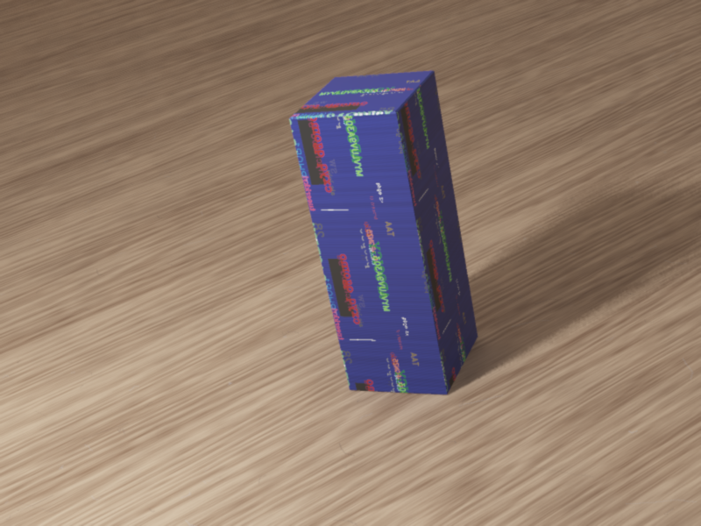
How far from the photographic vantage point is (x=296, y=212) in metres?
1.07

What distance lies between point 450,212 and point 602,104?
0.47m

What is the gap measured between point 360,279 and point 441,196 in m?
0.07

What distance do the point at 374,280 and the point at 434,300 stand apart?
0.128 ft

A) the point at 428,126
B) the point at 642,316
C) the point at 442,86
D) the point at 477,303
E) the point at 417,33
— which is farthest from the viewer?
the point at 417,33

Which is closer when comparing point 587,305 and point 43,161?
point 587,305

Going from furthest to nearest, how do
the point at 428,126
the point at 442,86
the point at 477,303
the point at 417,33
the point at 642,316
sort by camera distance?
the point at 417,33, the point at 442,86, the point at 477,303, the point at 642,316, the point at 428,126

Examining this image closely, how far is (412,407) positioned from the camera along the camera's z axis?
29.35 inches

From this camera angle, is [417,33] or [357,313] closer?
[357,313]

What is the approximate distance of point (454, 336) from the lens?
762 millimetres

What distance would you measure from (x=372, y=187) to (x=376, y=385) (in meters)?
0.14

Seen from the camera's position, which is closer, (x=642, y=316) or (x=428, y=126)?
(x=428, y=126)

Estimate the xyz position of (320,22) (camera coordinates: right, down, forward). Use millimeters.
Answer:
(-44, -348, 1701)

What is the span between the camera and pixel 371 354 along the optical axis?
756 mm

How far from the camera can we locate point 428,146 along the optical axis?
2.350 feet

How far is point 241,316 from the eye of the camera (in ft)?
2.97

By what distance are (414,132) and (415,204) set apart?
4.2 cm

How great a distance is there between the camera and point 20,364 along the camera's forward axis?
90.3 centimetres

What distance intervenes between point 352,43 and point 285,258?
25.48 inches

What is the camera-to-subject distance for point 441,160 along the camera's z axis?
0.74 metres

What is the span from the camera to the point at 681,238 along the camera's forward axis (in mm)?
883

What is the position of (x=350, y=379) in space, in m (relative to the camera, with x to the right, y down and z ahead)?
(0.000, 0.076, 0.772)

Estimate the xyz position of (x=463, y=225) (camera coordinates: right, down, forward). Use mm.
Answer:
(94, -31, 977)
